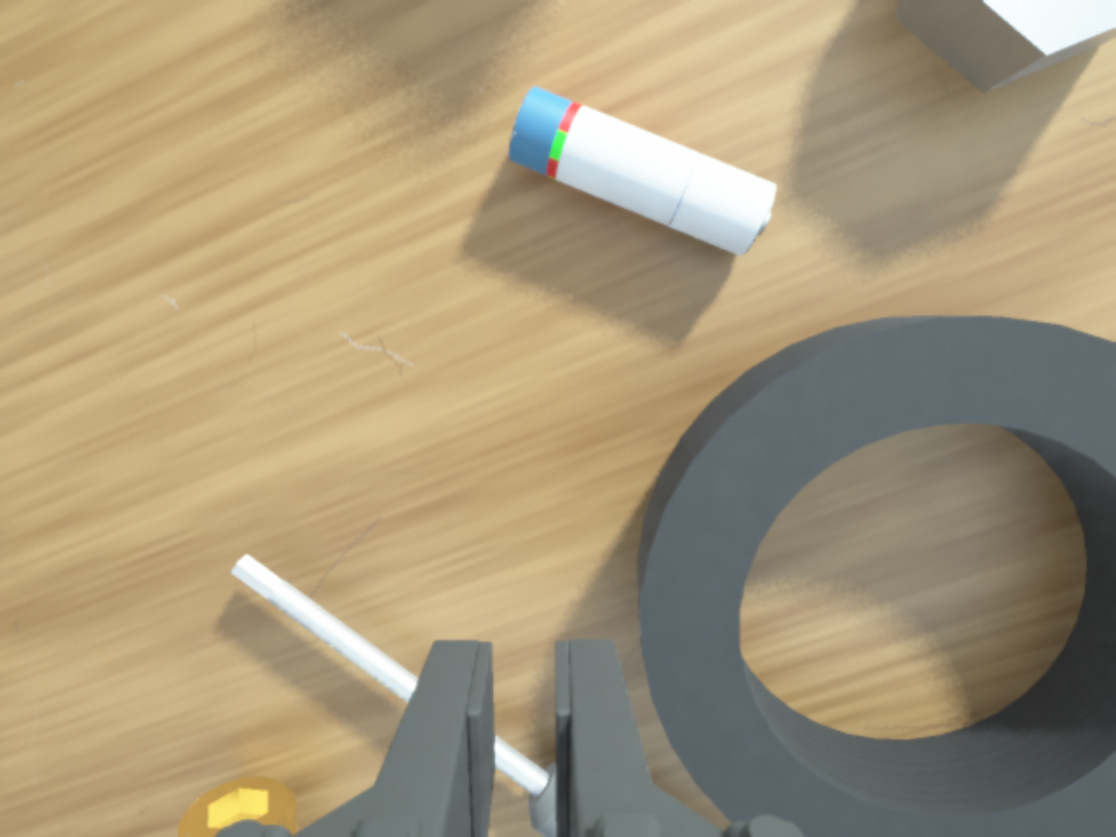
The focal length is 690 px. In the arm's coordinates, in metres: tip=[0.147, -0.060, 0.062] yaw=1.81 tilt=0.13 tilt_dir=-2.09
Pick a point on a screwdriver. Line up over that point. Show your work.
Screwdriver: pixel (396, 682)
Going straight down, the gripper lands at: (550, 598)
Offset right in the image ~ -0.033 m
Offset up in the image ~ -0.016 m
Image right, in the arm's axes = (cos(yaw), sin(yaw)) = (cos(1.81), sin(1.81)) = (-0.237, 0.972)
Image up, in the arm's axes = (-sin(yaw), cos(yaw)) = (-0.972, -0.237)
Move = offset right * image right + offset up * image up = -0.033 * (-0.237, 0.972) + (-0.016) * (-0.972, -0.237) = (0.023, -0.028) m
Target = tip + move = (0.147, -0.060) + (0.023, -0.028) = (0.170, -0.088) m
Distance to move = sqrt(0.023**2 + (-0.028)**2) = 0.036 m
Lined up before moving (within 0.02 m)? 0.036 >= 0.02, so no
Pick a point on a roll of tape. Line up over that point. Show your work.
Roll of tape: pixel (754, 475)
Going straight down, the gripper lands at: (550, 598)
Offset right in the image ~ 0.039 m
Offset up in the image ~ 0.035 m
Image right, in the arm's axes = (cos(yaw), sin(yaw)) = (cos(1.81), sin(1.81)) = (-0.237, 0.972)
Image up, in the arm's axes = (-sin(yaw), cos(yaw)) = (-0.972, -0.237)
Move = offset right * image right + offset up * image up = 0.039 * (-0.237, 0.972) + 0.035 * (-0.972, -0.237) = (-0.043, 0.030) m
Target = tip + move = (0.147, -0.060) + (-0.043, 0.030) = (0.104, -0.030) m
Distance to move = sqrt((-0.043)**2 + 0.030**2) = 0.052 m
Lined up before moving (within 0.02 m)? 0.052 >= 0.02, so no
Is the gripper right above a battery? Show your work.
Battery: pixel (640, 171)
Going straight down, the gripper lands at: (550, 598)
Offset right in the image ~ 0.019 m
Offset up in the image ~ 0.090 m
Image right, in the arm's axes = (cos(yaw), sin(yaw)) = (cos(1.81), sin(1.81)) = (-0.237, 0.972)
Image up, in the arm's axes = (-sin(yaw), cos(yaw)) = (-0.972, -0.237)
Move = offset right * image right + offset up * image up = 0.019 * (-0.237, 0.972) + 0.090 * (-0.972, -0.237) = (-0.092, -0.003) m
Target = tip + move = (0.147, -0.060) + (-0.092, -0.003) = (0.055, -0.063) m
Distance to move = sqrt((-0.092)**2 + (-0.003)**2) = 0.092 m
Lined up (within 0.02 m)? 0.092 >= 0.02, so no
